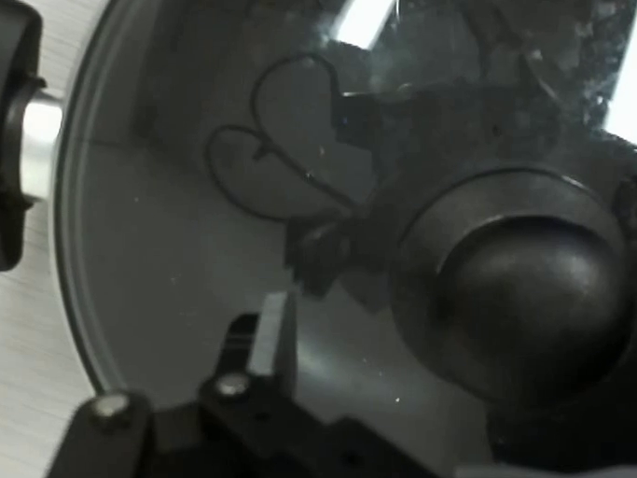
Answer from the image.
Operator: distance from camera to pixel (x=280, y=344)?
Robot: about 0.132 m
Operator: What depth would a depth sensor at the camera report for pixel (x=263, y=3)?
Robot: about 0.170 m
Operator: Checking: how far is pixel (x=263, y=3) from pixel (x=280, y=344)?
Robot: about 0.088 m
